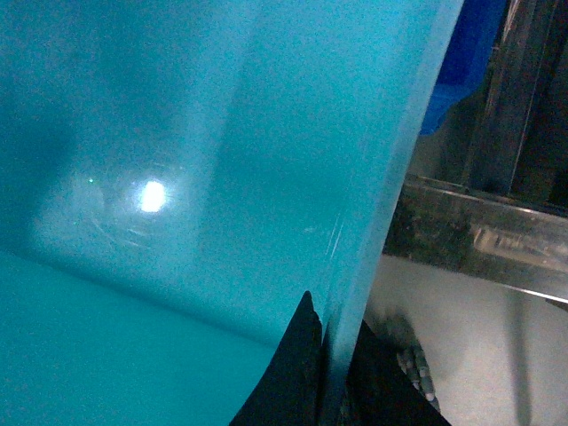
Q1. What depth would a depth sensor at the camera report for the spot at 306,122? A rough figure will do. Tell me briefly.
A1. The spot at 306,122 is at a depth of 17 centimetres.

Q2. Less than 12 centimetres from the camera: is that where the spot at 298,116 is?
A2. Nope

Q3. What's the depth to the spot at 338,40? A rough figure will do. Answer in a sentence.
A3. In camera coordinates, the spot at 338,40 has a depth of 17 centimetres.

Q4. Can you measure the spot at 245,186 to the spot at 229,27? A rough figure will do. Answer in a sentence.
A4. The estimated distance from the spot at 229,27 to the spot at 245,186 is 8 centimetres.

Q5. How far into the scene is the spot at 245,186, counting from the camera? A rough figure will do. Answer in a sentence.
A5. The photo places the spot at 245,186 at a depth of 18 centimetres.

